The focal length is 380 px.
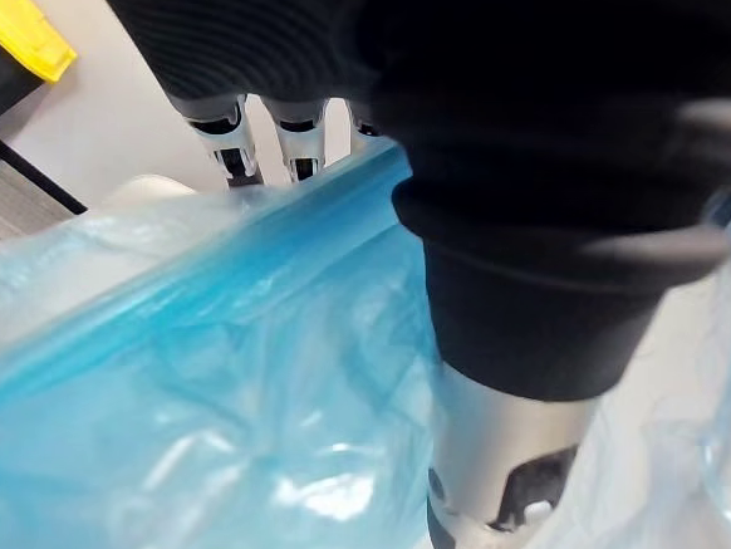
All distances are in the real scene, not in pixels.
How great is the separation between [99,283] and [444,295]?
4.42 inches

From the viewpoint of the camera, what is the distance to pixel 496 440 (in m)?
0.08

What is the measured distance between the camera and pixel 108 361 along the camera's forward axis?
12.2 centimetres

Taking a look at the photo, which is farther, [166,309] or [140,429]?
[140,429]

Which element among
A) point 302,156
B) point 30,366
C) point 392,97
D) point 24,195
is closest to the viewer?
point 392,97

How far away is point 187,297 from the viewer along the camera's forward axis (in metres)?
0.11

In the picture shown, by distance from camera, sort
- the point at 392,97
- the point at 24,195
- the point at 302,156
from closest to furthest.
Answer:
the point at 392,97 → the point at 302,156 → the point at 24,195

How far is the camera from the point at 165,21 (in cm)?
7.1

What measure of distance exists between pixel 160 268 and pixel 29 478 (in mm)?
107

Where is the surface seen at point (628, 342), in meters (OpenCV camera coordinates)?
(0.049, 0.013, 0.068)

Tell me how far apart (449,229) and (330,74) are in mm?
35

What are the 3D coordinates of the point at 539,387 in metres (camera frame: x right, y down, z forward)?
(0.033, 0.021, 0.070)

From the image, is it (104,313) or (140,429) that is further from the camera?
(140,429)

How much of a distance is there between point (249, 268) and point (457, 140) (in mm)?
79

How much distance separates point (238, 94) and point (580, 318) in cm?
8.8

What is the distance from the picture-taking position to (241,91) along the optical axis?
0.09m

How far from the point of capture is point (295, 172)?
6.14 inches

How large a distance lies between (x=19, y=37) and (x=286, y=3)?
3.629ft

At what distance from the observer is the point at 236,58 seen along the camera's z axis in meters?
0.08

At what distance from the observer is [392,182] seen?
10.2cm

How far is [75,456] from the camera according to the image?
15.1 centimetres

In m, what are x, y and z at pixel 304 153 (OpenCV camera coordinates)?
(-0.023, -0.047, 0.149)

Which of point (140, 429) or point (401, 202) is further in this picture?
point (140, 429)
